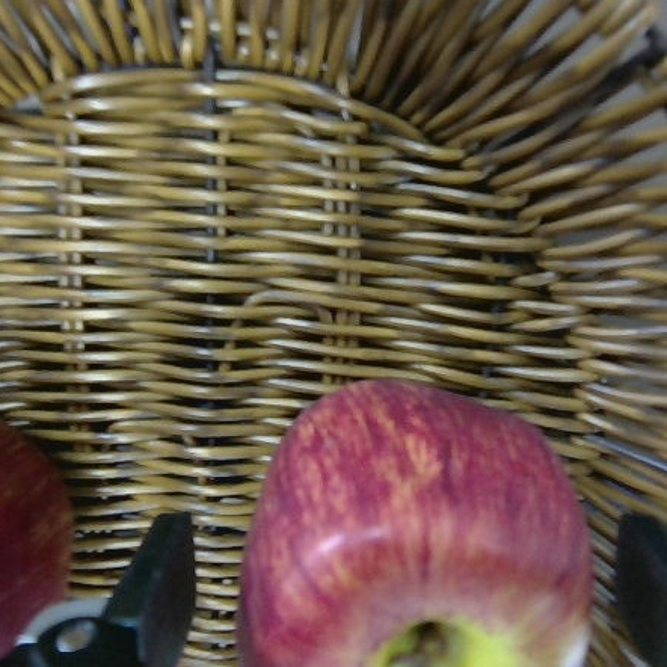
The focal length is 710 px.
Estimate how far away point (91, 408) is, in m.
0.192
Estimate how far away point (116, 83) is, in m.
0.162
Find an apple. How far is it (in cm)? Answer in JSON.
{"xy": [421, 537], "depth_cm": 12.5}
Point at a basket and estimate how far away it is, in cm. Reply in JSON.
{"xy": [180, 190], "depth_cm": 17.0}
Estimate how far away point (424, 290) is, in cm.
18.0
